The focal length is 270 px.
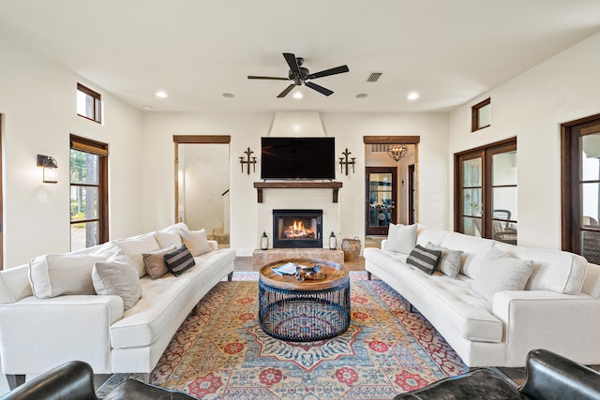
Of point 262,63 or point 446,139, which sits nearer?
point 262,63

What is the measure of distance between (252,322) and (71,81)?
155 inches

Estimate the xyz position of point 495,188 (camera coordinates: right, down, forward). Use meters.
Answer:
(3.22, -0.19, 4.46)

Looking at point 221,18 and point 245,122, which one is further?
point 245,122

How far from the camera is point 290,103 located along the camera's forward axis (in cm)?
487

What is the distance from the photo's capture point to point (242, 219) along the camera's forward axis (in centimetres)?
545

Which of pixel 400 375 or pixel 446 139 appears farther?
pixel 446 139

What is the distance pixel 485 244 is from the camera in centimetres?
270

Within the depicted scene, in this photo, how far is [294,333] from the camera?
2393 millimetres

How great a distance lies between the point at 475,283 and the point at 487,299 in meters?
0.21

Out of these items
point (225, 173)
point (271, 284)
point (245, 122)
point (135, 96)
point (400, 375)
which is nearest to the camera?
point (400, 375)

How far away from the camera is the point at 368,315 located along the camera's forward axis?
2.79 m

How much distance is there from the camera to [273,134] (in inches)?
202

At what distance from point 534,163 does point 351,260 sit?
3.10 meters

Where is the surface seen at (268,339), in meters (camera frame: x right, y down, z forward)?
(-0.27, 1.20, 2.33)

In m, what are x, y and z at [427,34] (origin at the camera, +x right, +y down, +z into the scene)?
(1.31, -1.71, 2.79)

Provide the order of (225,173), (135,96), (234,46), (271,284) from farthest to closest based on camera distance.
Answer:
1. (225,173)
2. (135,96)
3. (234,46)
4. (271,284)

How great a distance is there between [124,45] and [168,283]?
8.56 feet

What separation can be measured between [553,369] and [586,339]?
1096 millimetres

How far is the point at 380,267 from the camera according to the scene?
138 inches

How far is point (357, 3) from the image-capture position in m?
2.34

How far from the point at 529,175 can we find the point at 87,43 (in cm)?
557

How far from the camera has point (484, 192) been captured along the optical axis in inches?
183
